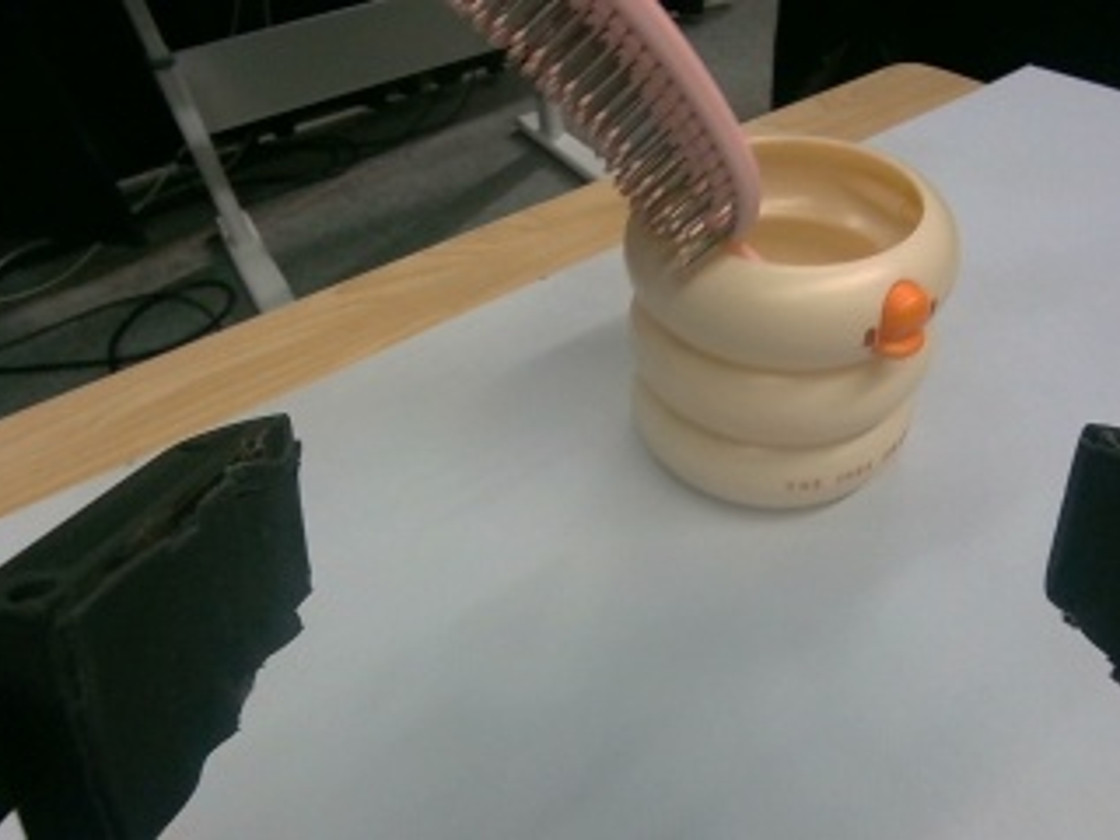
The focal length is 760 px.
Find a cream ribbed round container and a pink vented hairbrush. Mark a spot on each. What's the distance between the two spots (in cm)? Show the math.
Cream ribbed round container: at (782, 327), depth: about 20.8 cm
Pink vented hairbrush: at (603, 54), depth: about 16.2 cm
Gap across the image: about 7.2 cm
Depth gap = 20.8 - 16.2 = 4.6 cm
Straight-line distance = sqrt(gap across the image^2 + depth gap^2) = sqrt(7.2^2 + 4.6^2) = 8.5 cm
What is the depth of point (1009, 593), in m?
0.242
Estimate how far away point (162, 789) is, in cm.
6.3
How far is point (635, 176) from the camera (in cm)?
18.6
